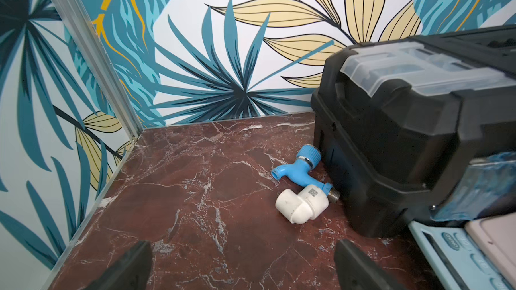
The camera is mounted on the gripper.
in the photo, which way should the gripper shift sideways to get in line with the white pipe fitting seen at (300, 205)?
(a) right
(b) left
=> a
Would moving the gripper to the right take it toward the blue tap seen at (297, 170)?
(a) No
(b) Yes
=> b
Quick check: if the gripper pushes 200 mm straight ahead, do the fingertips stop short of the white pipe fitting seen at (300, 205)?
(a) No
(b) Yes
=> a
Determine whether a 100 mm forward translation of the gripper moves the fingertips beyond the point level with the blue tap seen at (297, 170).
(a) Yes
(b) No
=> b
